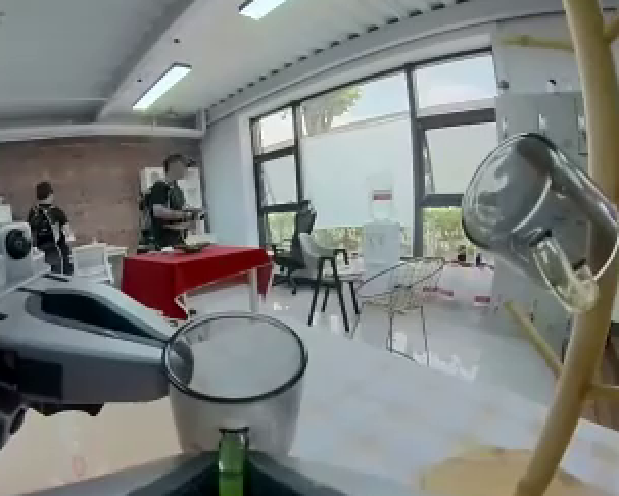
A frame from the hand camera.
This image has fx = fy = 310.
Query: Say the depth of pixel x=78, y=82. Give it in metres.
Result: Looks like 2.935 metres.
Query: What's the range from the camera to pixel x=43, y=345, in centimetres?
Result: About 8.8 centimetres from the camera.
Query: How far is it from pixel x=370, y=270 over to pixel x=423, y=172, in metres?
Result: About 1.266 metres apart.
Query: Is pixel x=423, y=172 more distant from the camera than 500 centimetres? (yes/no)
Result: No
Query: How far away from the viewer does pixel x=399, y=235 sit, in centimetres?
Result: About 316.3 centimetres.
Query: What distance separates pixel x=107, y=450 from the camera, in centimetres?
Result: The camera is 22.4 centimetres from pixel x=107, y=450.
